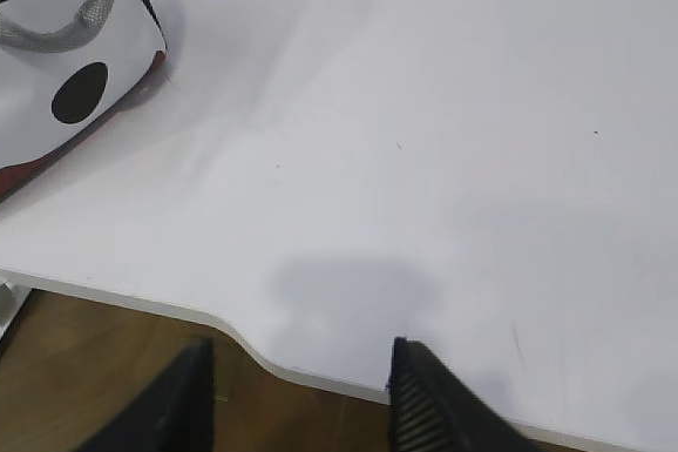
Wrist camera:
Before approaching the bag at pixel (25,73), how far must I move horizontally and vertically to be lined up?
left 16.4 cm; up 3.0 cm
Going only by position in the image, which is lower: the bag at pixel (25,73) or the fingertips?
the fingertips
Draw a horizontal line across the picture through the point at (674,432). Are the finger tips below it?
no
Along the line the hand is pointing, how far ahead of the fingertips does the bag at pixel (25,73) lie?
27.9 cm
